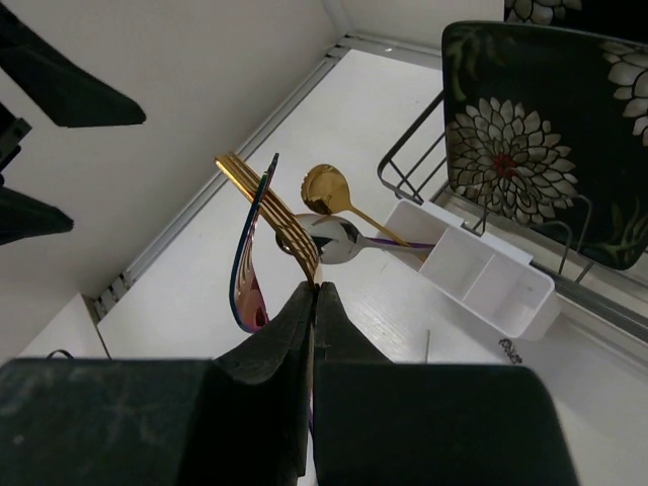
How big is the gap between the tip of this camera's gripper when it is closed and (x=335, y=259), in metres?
0.186

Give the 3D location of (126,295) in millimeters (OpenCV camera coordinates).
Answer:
(-367, 98, 701)

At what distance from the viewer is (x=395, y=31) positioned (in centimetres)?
72.5

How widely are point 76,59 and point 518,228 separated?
2.163 ft

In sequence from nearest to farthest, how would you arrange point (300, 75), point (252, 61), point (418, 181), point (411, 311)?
point (411, 311), point (418, 181), point (252, 61), point (300, 75)

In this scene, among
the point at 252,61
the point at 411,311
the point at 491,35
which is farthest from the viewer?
the point at 252,61

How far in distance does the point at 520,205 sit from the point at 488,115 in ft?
0.317

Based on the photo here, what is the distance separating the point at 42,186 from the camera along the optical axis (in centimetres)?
63.8

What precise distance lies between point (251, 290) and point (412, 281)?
0.357 meters

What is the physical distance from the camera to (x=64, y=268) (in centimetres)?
71.9

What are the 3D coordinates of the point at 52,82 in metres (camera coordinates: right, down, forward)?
(-0.162, -0.091, 0.227)

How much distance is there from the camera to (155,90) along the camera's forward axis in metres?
0.675

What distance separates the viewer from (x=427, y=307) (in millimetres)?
458

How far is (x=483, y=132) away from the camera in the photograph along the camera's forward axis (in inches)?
14.91

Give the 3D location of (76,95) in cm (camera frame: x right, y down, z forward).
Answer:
(-15.1, -8.5, 23.2)

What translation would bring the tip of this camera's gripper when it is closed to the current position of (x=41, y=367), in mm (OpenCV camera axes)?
(-19, -8, -116)

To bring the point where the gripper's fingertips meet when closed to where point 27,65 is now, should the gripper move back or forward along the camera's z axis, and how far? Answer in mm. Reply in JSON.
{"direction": "forward", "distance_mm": 70}

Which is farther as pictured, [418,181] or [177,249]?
[177,249]

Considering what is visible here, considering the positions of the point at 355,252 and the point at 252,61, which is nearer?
the point at 355,252

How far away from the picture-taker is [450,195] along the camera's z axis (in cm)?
45.4

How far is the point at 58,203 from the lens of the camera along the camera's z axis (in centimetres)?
66.2

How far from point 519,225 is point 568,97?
143 mm

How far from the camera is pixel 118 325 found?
67.0 centimetres

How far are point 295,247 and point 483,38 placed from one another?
0.873ft

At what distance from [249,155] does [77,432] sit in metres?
0.752

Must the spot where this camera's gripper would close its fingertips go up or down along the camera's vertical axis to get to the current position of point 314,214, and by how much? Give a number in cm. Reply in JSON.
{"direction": "up", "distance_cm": 4.1}

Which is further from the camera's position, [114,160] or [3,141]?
[114,160]
